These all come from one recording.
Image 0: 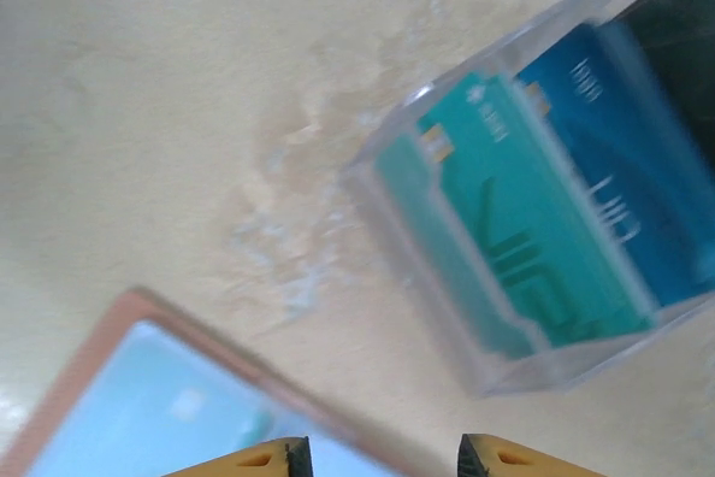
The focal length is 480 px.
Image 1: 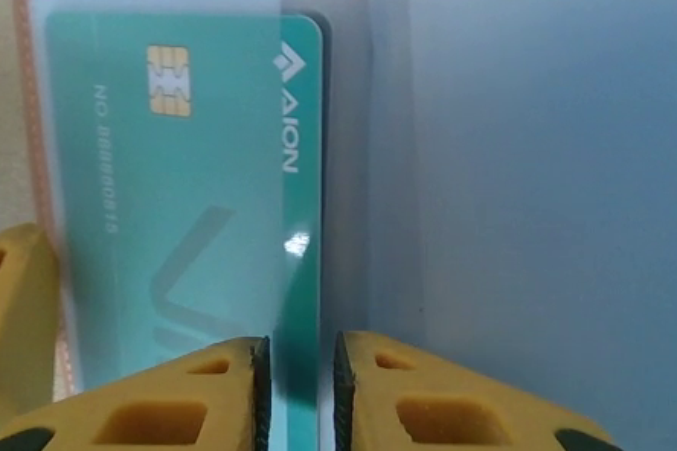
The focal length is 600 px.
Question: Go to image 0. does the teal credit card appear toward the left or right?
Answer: right

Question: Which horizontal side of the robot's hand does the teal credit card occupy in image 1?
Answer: left

